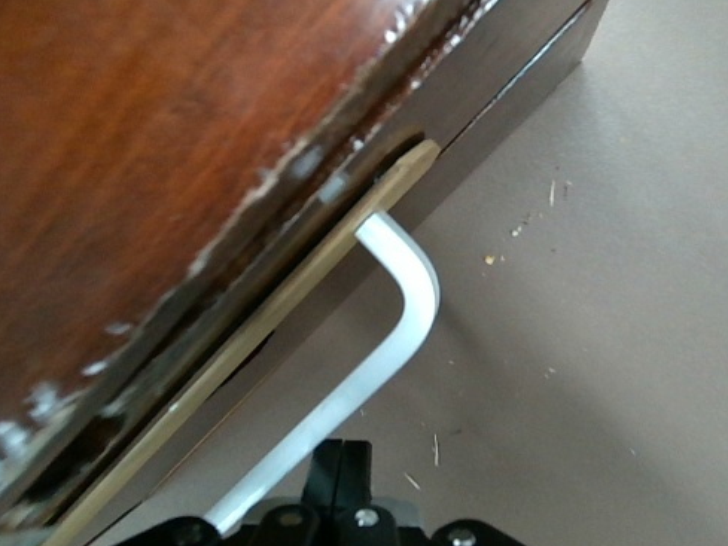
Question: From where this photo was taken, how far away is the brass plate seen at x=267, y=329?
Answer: 0.144 metres.

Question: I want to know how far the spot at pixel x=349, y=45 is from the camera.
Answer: 0.079 metres.

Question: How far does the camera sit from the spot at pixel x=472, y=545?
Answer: 0.107 metres.

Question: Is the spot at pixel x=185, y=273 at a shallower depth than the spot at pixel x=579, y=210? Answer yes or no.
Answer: Yes.

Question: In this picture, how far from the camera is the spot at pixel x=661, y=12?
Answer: 0.251 metres.

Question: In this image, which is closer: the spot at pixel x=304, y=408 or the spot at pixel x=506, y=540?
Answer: The spot at pixel x=506, y=540.

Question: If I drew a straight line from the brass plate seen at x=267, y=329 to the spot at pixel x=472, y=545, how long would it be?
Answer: 0.069 metres.

